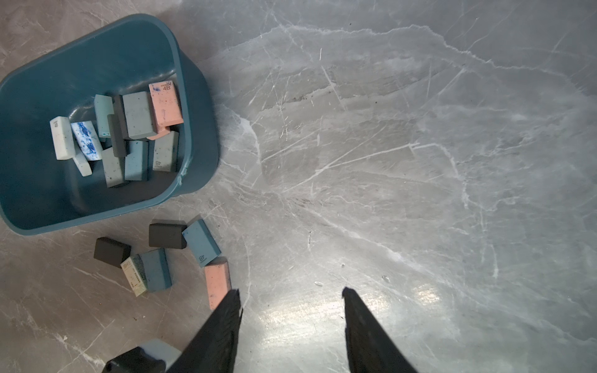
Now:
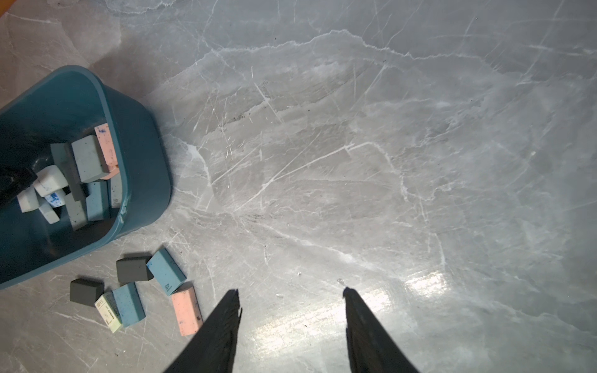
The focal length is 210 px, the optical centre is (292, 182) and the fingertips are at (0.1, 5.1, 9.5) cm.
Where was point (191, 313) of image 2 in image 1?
[224, 288]
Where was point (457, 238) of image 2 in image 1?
[514, 252]
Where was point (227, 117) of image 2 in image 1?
[287, 96]
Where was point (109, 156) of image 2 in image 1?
[161, 116]
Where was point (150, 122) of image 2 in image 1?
[205, 88]
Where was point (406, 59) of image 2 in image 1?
[487, 66]
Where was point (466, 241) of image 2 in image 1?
[523, 257]
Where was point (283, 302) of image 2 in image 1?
[321, 290]
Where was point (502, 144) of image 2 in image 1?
[575, 166]
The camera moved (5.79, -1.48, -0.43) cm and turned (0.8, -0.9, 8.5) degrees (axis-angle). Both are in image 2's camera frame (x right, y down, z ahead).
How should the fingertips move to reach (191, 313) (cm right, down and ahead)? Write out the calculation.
Match in image 1: (224, 288)
Lens distortion: small
With the camera's turn undone = (224, 288) rotated by (-0.8, 0.9, -8.5) degrees = (244, 300)
Parallax in x = 244 − 191 = 53 px
Pixels from centre = 244 − 292 = -48 px
Depth = (focal length × move right − pixels from centre × move ahead) ÷ parallax = (210 × 5.79 − (-48) × (-0.43)) ÷ 53 = (1215.9 − 20.64) ÷ 53 = 1195.26 ÷ 53 = 22.6 cm
Right of the camera ≈ -10.8 cm
Down from the camera ≈ 13.2 cm
From the fingertips = (right, down, depth) − fingertips = (-10.8, 13.2, 22.6) − (0.1, 5.1, 9.5) = (-10.9, 8.1, 13.1) cm
Between the fingers? no
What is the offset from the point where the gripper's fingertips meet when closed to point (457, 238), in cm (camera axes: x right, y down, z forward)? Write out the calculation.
Match in image 1: (514, 252)
Lens distortion: small
With the camera's turn undone = (514, 252) rotated by (-0.8, 0.9, -8.5) degrees = (530, 222)
Parallax in x = 530 − 457 = 73 px
Pixels from centre = 530 − 292 = 238 px
Depth = (focal length × move right − pixels from centre × move ahead) ÷ parallax = (210 × 5.79 − 238 × (-0.43)) ÷ 73 = (1215.9 − (-102.34)) ÷ 73 = 1318.24 ÷ 73 = 18.1 cm
Right of the camera ≈ 14.4 cm
Down from the camera ≈ 4.5 cm
From the fingertips = (right, down, depth) − fingertips = (14.4, 4.5, 18.1) − (0.1, 5.1, 9.5) = (14.3, -0.6, 8.6) cm
Between the fingers? no
